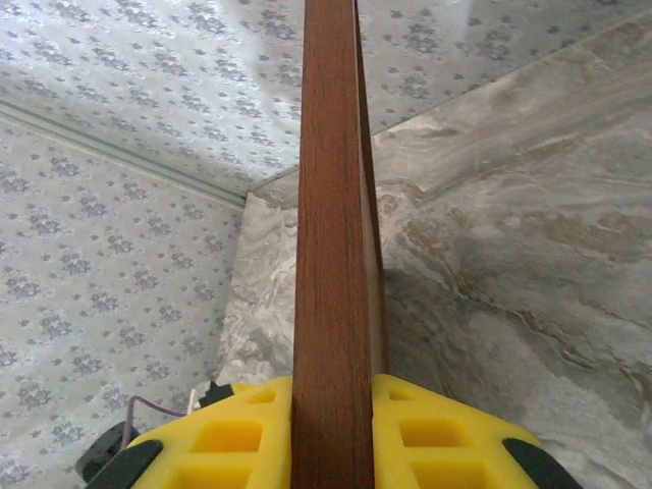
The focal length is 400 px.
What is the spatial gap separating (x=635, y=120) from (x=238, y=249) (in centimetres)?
71.7

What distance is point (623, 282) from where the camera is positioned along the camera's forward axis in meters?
0.34

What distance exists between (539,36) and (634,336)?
334 millimetres

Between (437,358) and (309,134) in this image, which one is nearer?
(309,134)

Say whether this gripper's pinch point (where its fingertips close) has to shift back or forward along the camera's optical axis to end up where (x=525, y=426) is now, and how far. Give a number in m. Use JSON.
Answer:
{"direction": "forward", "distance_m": 0.269}

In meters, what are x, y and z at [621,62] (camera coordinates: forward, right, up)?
(0.387, 0.289, 0.179)

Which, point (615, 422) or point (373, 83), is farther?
point (373, 83)

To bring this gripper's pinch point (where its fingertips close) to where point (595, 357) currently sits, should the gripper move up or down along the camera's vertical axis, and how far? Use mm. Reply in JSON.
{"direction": "down", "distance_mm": 61}

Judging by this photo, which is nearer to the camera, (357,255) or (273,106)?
(357,255)

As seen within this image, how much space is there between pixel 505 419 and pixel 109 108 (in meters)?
0.75

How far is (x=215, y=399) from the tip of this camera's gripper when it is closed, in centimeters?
44.0

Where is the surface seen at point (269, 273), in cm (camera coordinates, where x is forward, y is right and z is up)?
(76.0, -11.0, -5.4)

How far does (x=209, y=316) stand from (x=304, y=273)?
858 millimetres

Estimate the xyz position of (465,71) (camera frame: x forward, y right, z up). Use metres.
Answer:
(0.505, 0.176, 0.221)

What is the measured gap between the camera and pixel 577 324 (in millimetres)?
354

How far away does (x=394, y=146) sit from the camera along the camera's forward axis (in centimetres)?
59.7

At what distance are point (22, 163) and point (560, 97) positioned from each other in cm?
84.0

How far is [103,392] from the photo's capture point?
0.73 meters

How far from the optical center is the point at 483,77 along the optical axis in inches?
19.88

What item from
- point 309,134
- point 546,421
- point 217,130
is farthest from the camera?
point 217,130

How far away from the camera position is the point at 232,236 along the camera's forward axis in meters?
0.96

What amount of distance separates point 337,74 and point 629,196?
362mm

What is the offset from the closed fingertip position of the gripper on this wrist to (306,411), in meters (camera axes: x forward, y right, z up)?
(-0.018, -0.005, 0.004)

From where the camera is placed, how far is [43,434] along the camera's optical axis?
26.01 inches

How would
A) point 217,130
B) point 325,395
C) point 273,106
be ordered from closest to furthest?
1. point 325,395
2. point 273,106
3. point 217,130

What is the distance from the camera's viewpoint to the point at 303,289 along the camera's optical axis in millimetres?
85

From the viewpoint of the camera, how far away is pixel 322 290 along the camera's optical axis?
0.08 m
